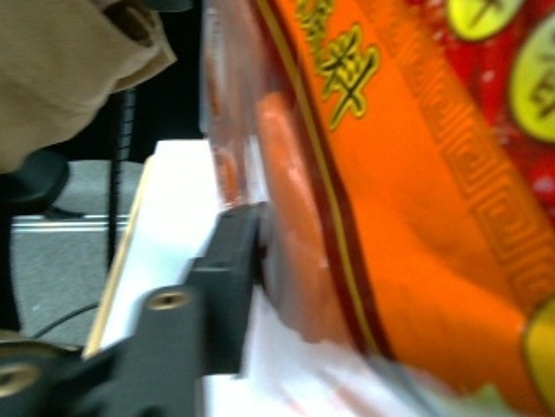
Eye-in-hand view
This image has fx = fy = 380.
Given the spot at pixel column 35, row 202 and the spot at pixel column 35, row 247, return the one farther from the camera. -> The spot at pixel column 35, row 247
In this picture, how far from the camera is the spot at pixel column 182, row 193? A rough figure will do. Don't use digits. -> Thirty-seven centimetres
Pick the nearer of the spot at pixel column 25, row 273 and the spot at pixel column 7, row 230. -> The spot at pixel column 7, row 230
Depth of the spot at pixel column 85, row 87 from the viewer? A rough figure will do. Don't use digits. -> Twenty-three centimetres
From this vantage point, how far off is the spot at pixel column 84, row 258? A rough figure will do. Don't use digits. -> One hundred nineteen centimetres
